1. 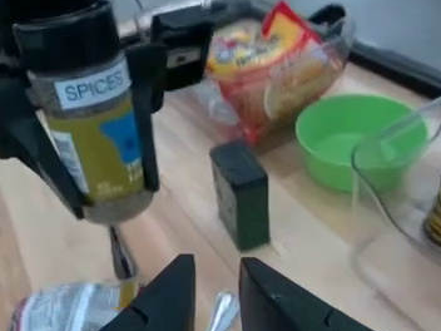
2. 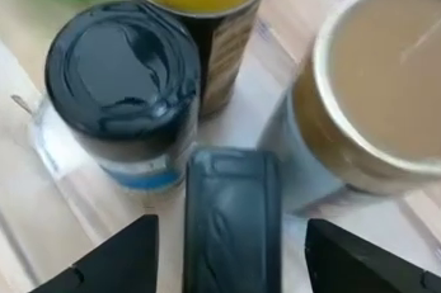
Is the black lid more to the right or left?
Left.
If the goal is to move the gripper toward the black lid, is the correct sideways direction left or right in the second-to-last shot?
Left.
